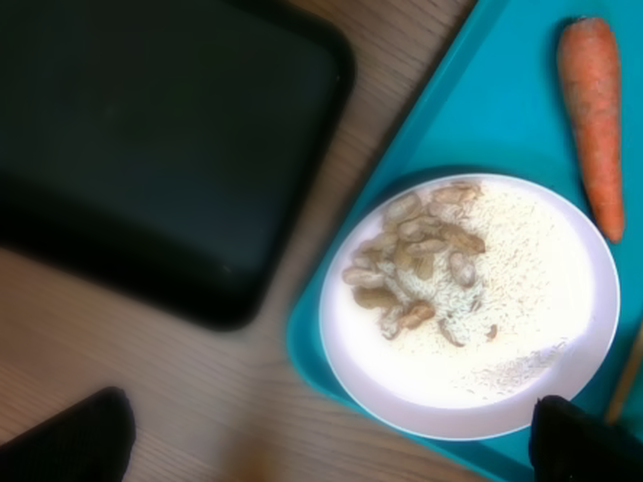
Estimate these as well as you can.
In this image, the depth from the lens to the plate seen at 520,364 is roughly 31.3 cm.
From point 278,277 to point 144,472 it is 21.0 cm.
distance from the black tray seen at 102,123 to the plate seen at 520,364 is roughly 31.1 cm
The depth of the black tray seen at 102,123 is 29.1 cm.
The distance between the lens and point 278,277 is 31.8 cm.
